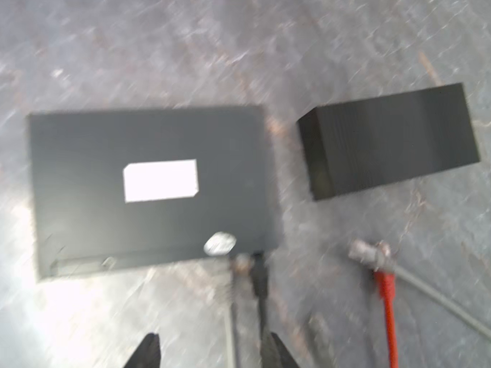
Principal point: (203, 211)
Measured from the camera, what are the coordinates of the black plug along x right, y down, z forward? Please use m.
(0.035, 0.044, 0.179)
